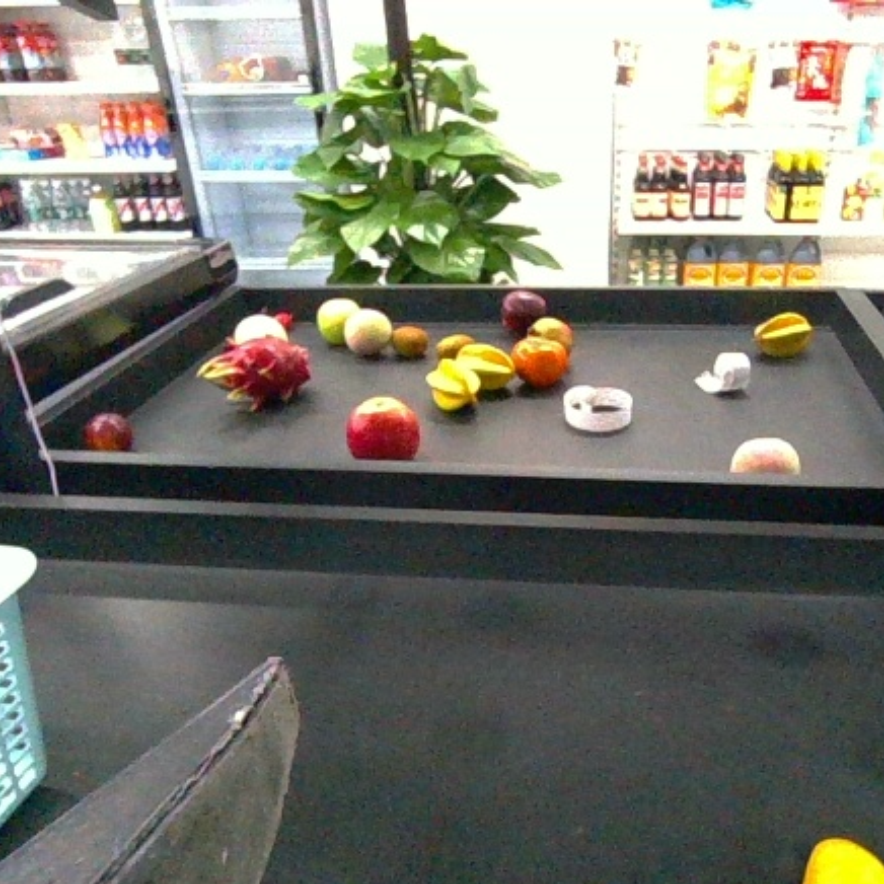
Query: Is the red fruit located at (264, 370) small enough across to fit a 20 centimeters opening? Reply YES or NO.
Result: YES
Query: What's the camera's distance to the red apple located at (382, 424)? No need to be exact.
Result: 104 centimeters
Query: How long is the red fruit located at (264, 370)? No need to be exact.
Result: 14 centimeters
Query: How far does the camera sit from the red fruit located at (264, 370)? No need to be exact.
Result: 121 centimeters
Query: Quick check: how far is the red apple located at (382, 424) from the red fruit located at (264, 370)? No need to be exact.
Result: 29 centimeters
